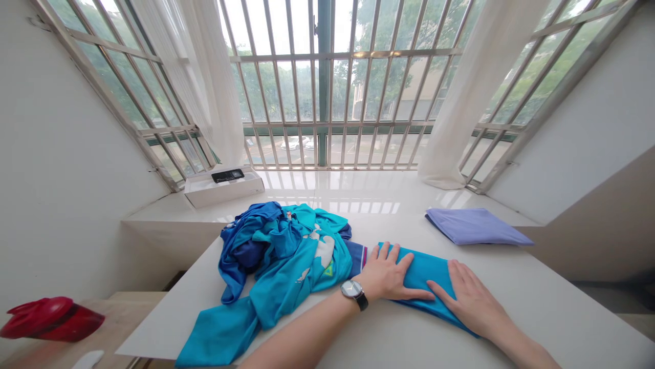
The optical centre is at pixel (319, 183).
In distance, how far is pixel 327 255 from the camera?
0.407 metres

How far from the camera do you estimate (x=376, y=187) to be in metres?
1.345

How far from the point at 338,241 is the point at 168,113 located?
1226 mm

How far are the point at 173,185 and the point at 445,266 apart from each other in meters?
1.355

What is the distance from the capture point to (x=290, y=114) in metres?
1.029

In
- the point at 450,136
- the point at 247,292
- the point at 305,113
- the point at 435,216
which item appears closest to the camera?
the point at 247,292

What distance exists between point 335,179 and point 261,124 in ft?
2.415

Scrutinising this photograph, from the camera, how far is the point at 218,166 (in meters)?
1.210

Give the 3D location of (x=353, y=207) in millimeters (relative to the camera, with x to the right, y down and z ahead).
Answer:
(327, 300, 1520)

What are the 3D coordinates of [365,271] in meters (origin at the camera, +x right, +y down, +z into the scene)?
(0.106, 0.262, 0.359)

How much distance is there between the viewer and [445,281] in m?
0.349

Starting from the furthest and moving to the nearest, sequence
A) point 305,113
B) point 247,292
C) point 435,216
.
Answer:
point 305,113
point 435,216
point 247,292

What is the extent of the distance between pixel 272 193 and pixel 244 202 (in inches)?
24.37

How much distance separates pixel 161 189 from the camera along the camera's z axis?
2.962ft

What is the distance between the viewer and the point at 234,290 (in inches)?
13.08

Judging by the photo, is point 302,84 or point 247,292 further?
point 302,84

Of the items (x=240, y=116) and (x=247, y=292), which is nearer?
(x=247, y=292)

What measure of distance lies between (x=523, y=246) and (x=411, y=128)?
0.909 meters

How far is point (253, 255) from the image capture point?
0.377 meters

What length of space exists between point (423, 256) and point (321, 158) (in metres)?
0.990

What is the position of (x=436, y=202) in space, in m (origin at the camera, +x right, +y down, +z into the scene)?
(0.924, 0.191, 1.245)

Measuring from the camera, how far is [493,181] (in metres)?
0.797

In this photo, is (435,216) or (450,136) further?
(450,136)
